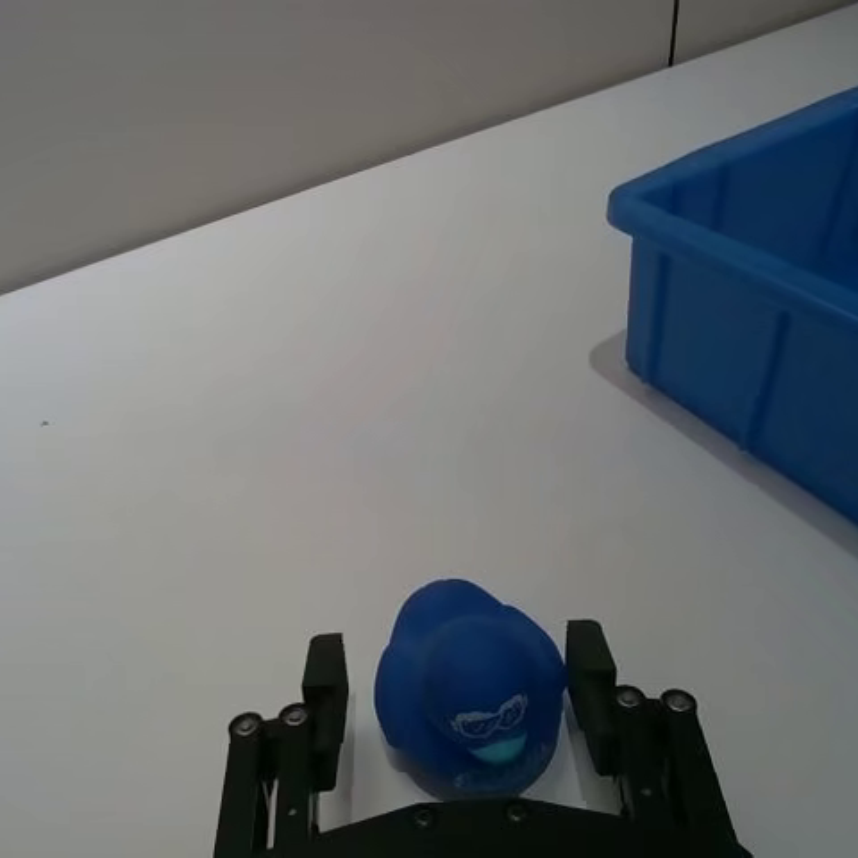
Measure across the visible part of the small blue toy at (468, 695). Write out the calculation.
Physical size ~ 4.6 cm
Edge pixels: (379, 660), (558, 732)
Size in pixels = sqrt((558 - 379)**2 + (732 - 660)**2) = 193 px
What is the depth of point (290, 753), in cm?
15.0
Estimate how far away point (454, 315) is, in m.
0.32
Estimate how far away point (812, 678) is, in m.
0.18
